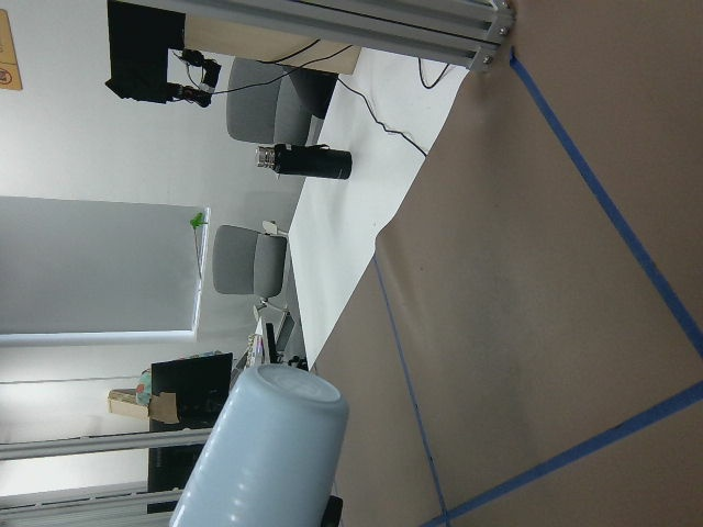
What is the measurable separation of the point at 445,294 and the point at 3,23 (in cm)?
255.2

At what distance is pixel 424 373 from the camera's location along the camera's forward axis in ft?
2.213

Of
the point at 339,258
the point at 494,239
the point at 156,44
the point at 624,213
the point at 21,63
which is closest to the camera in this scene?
the point at 624,213

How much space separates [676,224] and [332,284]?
1.054m

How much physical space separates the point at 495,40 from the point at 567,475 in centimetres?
41.8

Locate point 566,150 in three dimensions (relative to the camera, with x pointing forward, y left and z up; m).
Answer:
(0.443, -0.186, 0.097)

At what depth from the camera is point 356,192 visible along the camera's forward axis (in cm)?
121.2

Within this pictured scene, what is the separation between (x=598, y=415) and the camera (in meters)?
0.407

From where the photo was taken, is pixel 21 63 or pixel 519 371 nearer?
pixel 519 371

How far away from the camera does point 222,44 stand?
112.8 cm

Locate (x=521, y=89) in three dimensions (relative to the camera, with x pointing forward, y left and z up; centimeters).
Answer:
(50.1, -16.6, 17.0)

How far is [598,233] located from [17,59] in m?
2.778

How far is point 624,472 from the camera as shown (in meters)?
0.382

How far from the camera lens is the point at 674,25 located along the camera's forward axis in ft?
1.151

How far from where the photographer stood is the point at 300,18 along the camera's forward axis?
0.449 m

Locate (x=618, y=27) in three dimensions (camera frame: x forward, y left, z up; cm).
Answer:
(39.4, -20.7, 18.3)

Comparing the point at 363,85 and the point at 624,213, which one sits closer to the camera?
the point at 624,213

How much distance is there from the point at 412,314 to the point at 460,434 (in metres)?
0.178

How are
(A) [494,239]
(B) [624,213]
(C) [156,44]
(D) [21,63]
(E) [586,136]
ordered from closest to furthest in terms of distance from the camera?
(B) [624,213] → (E) [586,136] → (A) [494,239] → (C) [156,44] → (D) [21,63]

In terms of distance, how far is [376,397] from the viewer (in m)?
0.821

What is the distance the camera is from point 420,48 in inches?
19.92

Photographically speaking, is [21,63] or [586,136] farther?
[21,63]

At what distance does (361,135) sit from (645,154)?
86.2 cm
